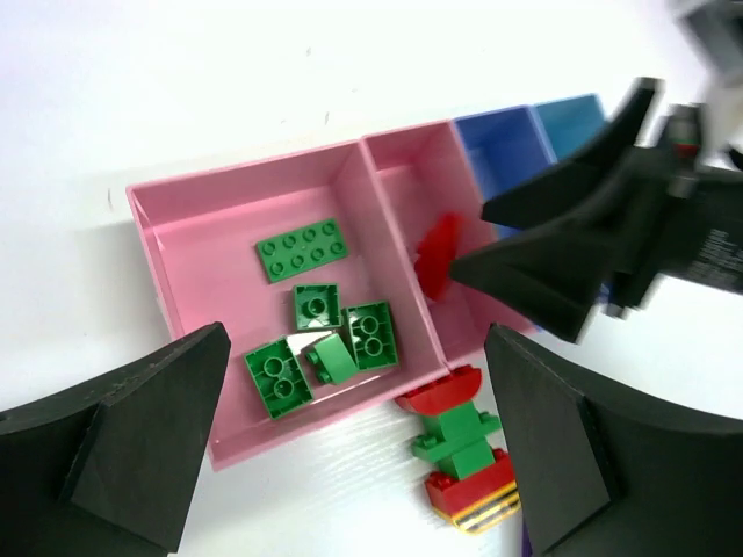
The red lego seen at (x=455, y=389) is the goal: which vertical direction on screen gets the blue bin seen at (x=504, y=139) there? Down.
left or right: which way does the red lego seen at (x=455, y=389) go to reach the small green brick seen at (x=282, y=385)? Left.
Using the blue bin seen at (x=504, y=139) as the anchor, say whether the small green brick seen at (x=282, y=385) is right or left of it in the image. Left.
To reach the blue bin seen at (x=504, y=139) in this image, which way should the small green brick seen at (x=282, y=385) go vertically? Up.
